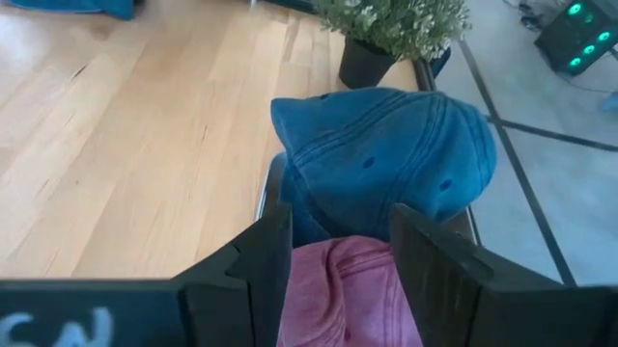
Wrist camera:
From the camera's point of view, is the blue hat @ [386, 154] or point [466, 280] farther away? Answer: the blue hat @ [386, 154]
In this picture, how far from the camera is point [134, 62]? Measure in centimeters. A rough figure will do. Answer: about 42 cm
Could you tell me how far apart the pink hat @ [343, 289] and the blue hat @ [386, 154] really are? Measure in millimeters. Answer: about 88 mm
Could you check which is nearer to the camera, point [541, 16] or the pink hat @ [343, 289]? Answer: the pink hat @ [343, 289]
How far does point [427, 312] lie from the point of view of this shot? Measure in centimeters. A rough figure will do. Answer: about 8 cm
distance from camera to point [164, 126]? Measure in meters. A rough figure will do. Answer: about 0.37 m
